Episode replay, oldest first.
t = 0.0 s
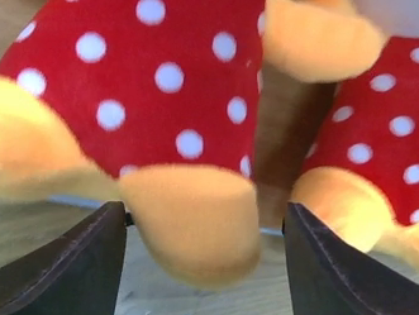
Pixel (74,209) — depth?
20.0 centimeters

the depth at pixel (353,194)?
19.0 centimeters

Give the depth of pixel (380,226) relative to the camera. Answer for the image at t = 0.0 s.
19.0 centimeters

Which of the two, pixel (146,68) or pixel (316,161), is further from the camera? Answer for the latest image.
Pixel (316,161)

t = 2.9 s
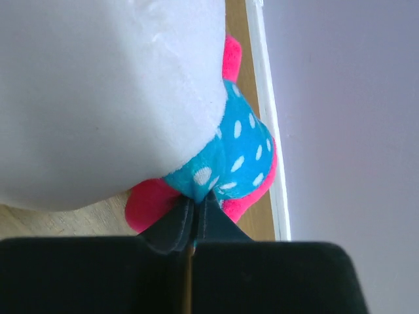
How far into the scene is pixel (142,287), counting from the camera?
4.0 centimeters

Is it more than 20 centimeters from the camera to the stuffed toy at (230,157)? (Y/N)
N

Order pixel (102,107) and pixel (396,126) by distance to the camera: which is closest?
Pixel (102,107)

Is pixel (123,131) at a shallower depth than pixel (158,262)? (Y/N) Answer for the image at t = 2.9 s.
N

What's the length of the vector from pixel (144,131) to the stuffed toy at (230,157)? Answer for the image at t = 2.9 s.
4.8 centimeters

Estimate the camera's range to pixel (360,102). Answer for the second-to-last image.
20.2 centimeters

